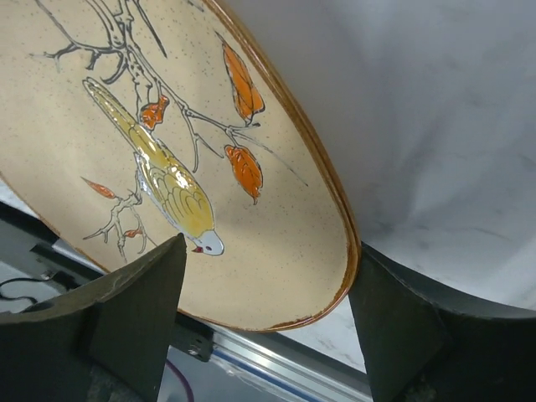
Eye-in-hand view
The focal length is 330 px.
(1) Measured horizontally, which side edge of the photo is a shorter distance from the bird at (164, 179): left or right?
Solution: left
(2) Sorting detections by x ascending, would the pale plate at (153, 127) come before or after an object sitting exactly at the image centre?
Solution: before
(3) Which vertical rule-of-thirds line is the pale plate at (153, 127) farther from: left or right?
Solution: right
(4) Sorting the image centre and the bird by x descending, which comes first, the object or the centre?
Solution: the centre
